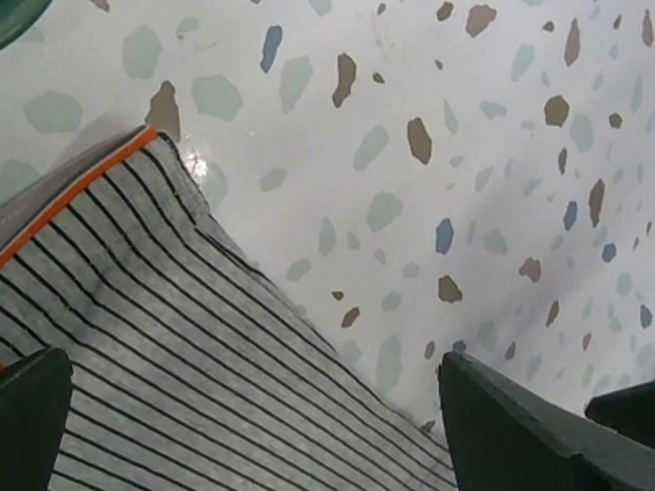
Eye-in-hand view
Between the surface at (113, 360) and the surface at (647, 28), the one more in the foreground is the surface at (113, 360).
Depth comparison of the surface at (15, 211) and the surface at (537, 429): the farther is the surface at (15, 211).
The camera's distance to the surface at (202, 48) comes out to 20.0cm.
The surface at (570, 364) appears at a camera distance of 37.5cm.
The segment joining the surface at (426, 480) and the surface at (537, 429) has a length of 22.8cm.
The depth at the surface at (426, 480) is 30.7cm.
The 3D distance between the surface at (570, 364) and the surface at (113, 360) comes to 27.6cm.
